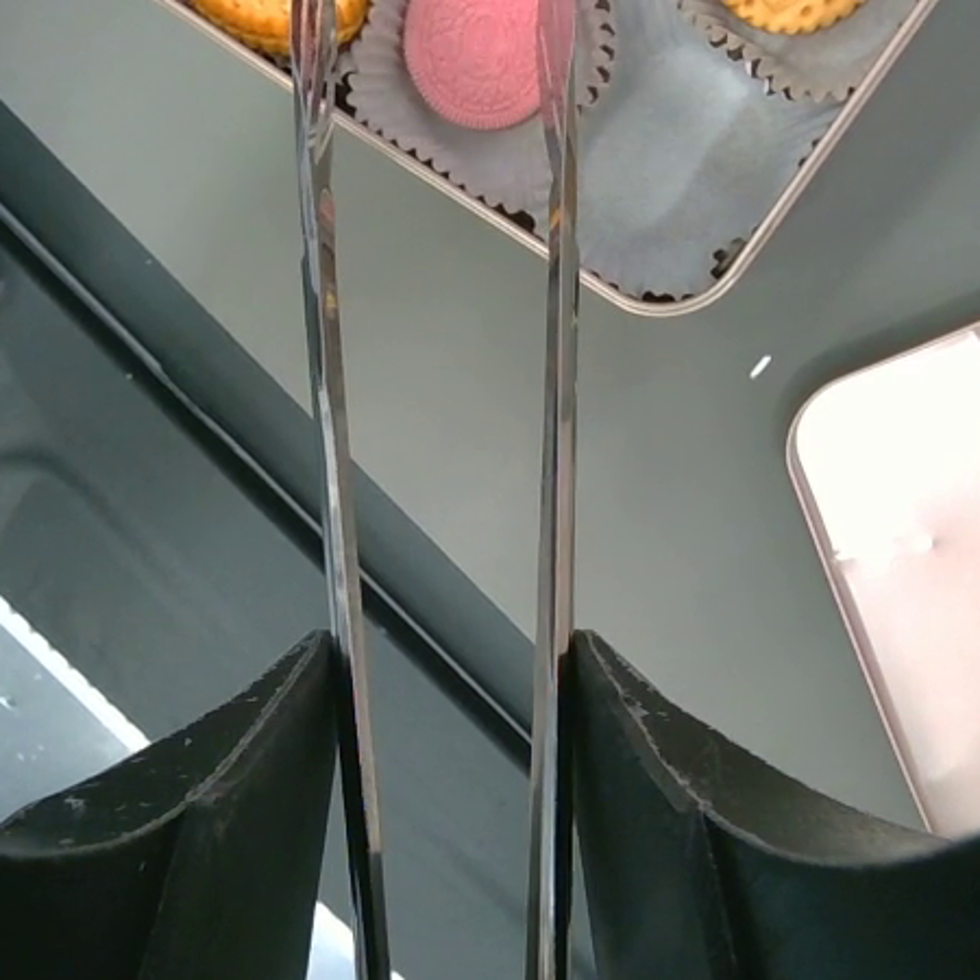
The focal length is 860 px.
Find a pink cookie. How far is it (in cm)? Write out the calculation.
Location: (475, 55)
Edges: (406, 65), (541, 65)
Size in pixels = 541 − 406 = 135 px
True size ≈ 3.7 cm
Distance = focal length × true size / size in pixels = 860 × 3.7 / 135 = 23.6 cm
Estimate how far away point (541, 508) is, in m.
0.284
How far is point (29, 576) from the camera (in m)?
0.345
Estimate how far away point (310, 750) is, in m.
0.110
